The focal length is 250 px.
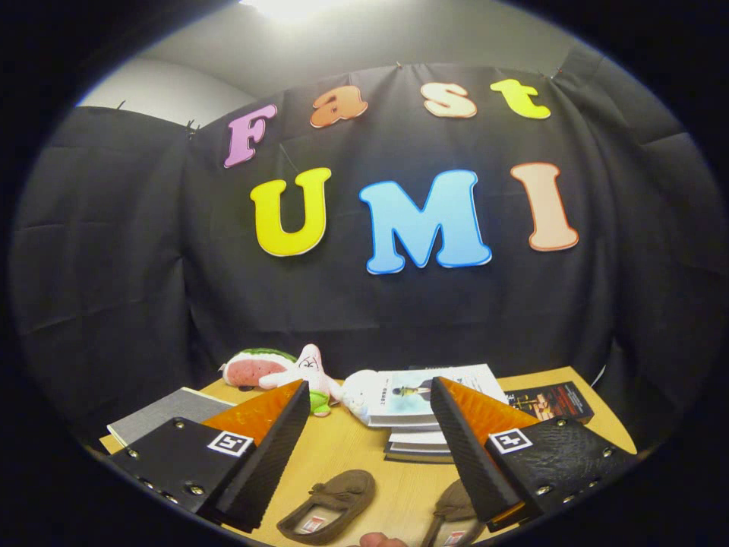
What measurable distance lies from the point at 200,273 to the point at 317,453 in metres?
0.955

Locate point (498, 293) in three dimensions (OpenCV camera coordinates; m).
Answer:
(0.380, 0.063, 0.634)

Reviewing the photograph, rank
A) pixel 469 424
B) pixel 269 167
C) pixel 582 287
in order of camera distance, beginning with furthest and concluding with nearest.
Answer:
pixel 269 167 > pixel 582 287 > pixel 469 424

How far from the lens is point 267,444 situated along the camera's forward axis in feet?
0.228

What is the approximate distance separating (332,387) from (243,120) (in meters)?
1.321

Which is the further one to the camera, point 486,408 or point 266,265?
point 266,265

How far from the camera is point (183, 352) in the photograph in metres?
0.916

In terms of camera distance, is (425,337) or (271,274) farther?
(271,274)

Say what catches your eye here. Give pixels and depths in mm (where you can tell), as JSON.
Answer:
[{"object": "dark book", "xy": [553, 400], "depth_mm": 358}, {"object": "wooden table", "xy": [352, 456], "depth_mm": 364}, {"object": "grey notebook", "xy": [162, 414]}]

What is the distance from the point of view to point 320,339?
798mm

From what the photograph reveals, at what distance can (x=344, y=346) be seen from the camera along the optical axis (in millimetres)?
778

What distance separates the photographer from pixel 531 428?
61 mm

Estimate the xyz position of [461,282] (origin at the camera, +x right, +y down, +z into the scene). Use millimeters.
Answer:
(272, 27, 665)

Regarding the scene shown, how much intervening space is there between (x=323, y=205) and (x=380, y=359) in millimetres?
596

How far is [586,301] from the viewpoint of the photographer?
0.537 m

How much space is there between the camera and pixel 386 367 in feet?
2.441

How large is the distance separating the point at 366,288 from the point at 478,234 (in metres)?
0.376

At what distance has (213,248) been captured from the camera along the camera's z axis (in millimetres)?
919
